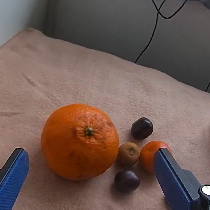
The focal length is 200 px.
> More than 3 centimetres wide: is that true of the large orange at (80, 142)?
Yes.
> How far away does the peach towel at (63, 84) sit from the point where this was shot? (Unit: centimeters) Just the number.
27.4
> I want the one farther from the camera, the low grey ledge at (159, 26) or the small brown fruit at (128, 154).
low grey ledge
